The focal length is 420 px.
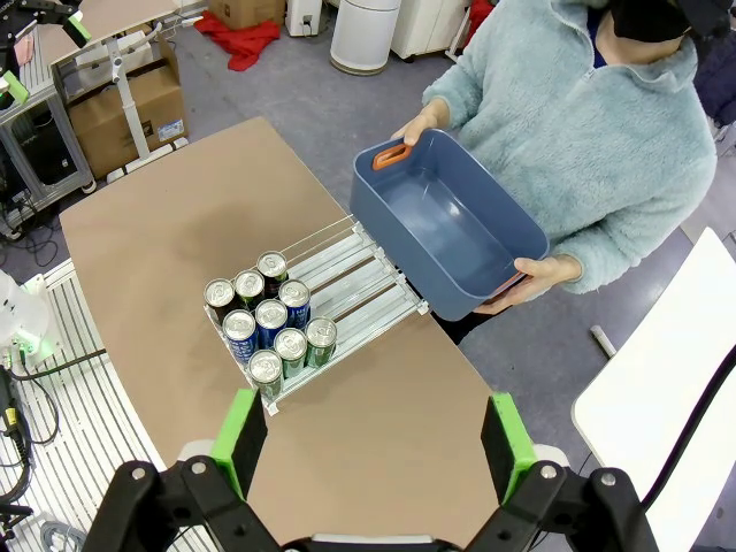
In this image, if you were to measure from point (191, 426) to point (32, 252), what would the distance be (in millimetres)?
1668

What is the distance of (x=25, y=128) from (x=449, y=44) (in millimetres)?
2863

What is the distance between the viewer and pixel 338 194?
2089 mm

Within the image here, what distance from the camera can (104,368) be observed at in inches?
31.15

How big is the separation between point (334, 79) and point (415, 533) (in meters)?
2.578

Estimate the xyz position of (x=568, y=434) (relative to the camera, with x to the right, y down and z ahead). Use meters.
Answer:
(0.967, 0.716, 1.721)

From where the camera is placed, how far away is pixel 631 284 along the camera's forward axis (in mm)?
2196

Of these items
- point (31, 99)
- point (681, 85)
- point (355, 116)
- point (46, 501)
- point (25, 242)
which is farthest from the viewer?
point (355, 116)

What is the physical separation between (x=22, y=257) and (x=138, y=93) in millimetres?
1008

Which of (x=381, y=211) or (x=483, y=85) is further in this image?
(x=483, y=85)

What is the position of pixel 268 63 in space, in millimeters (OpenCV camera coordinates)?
(-662, -1493, 2472)

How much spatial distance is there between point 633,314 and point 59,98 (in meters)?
3.127

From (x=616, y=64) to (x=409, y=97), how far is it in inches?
89.98

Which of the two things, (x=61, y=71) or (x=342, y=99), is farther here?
(x=342, y=99)

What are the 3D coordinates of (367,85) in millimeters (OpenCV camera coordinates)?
(7, -1309, 2511)

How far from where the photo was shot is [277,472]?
2.169 ft

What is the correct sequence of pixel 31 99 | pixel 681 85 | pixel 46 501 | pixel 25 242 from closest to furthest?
pixel 681 85 → pixel 46 501 → pixel 31 99 → pixel 25 242

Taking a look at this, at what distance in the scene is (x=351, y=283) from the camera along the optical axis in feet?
2.774

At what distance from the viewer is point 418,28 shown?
242.9 centimetres

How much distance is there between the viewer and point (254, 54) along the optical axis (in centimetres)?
244.2

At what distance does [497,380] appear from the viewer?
178.2 centimetres

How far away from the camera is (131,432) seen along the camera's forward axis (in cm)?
74.9

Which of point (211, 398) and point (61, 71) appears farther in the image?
point (61, 71)
